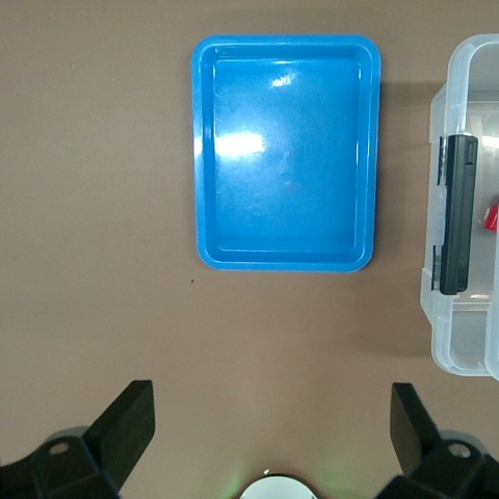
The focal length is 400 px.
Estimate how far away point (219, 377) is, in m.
0.679
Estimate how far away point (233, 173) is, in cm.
61.3
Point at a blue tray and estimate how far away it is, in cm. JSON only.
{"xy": [286, 106], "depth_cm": 59.3}
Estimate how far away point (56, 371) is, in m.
0.685
